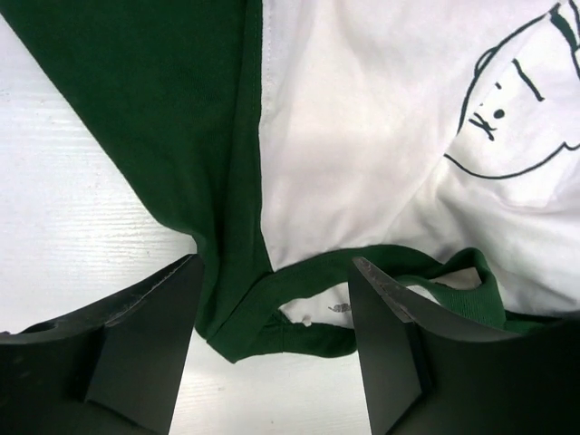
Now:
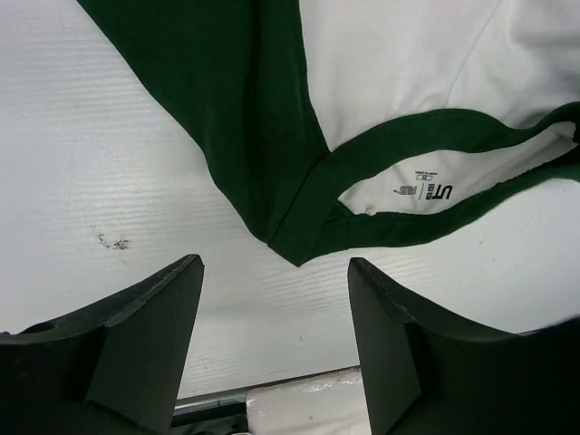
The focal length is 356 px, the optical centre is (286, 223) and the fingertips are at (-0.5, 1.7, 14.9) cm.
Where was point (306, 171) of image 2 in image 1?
[250, 285]
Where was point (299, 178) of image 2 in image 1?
[244, 291]
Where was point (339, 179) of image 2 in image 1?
[279, 295]
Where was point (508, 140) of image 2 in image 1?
[427, 274]
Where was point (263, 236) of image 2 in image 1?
[204, 334]
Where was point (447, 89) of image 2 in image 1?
[384, 230]
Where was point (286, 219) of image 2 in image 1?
[228, 324]
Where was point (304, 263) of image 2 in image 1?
[240, 360]
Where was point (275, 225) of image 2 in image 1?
[217, 327]
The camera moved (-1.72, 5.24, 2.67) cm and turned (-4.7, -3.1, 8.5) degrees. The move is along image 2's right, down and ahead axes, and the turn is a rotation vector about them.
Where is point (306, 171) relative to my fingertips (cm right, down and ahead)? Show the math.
Match in image 1: (250, 285)
Lens distortion: small
Without the rotation = (250, 285) rotated by (4.7, 3.1, -8.5) degrees = (277, 258)
Parallax in y = 258 - 171 = 87 px
Pixels from centre = 258 - 223 = 35 px
Depth = (focal length · move down - pixels from centre · move ahead) / parallax = (356 · 5.24 - 35 · 2.67) / 87 = (1865.44 - 93.45) / 87 = 1771.99 / 87 = 20.4 cm
Right of the camera = (x - centre x) · depth / focal length = (306 - 286) · 20.4 / 356 = 1.1 cm
Down from the camera = (y - centre y) · depth / focal length = (171 - 223) · 20.4 / 356 = -3.0 cm
Offset = (right, down, depth) - fingertips = (1.1, -3.0, 20.4) - (-0.5, 1.7, 14.9) = (1.6, -4.7, 5.5) cm
Between the fingers? no
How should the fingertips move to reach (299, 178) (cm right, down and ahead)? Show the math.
Match in image 1: (244, 291)
Lens distortion: small
Without the rotation = (244, 291) rotated by (4.7, 3.1, -8.5) degrees = (272, 265)
Parallax in y = 265 - 178 = 87 px
Pixels from centre = 265 - 223 = 42 px
Depth = (focal length · move down - pixels from centre · move ahead) / parallax = (356 · 5.24 - 42 · 2.67) / 87 = (1865.44 - 112.14) / 87 = 1753.3 / 87 = 20.2 cm
Right of the camera = (x - centre x) · depth / focal length = (299 - 286) · 20.2 / 356 = 0.7 cm
Down from the camera = (y - centre y) · depth / focal length = (178 - 223) · 20.2 / 356 = -2.6 cm
Offset = (right, down, depth) - fingertips = (0.7, -2.6, 20.2) - (-0.5, 1.7, 14.9) = (1.2, -4.3, 5.3) cm
Between the fingers? no
